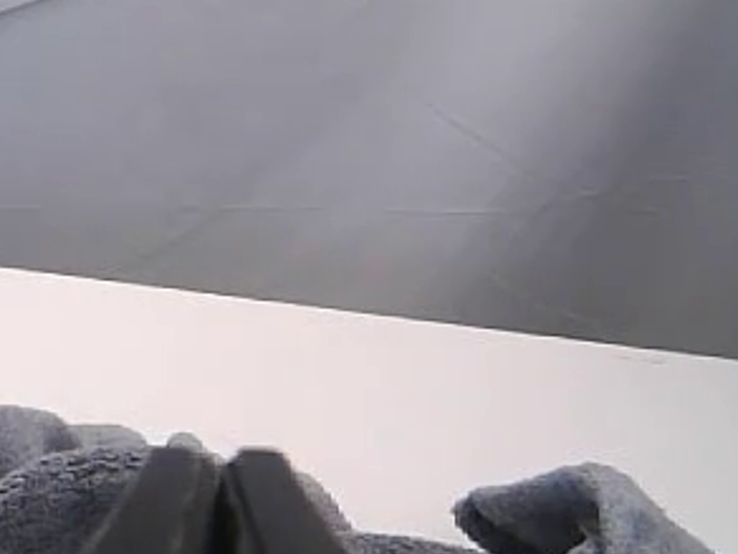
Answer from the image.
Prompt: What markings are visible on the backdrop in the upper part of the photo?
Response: Creases or fold lines

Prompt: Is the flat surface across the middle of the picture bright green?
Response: No, it is white or off-white.

Prompt: Find the distance between the point at 21,87 and the camera. (Unit: mm)
Response: 1050

Prompt: How much distance lies between the point at 602,102 and the point at 726,373, point to point? (Unit: mm)
Response: 409

Prompt: What's the distance between the point at 238,24 and the grey cloth backdrop near 532,31? (Unit: mm)
Response: 242

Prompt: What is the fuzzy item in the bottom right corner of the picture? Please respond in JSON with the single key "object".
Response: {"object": "cloth or towel"}

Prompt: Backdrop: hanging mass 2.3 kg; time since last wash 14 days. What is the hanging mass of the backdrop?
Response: 2.3 kg

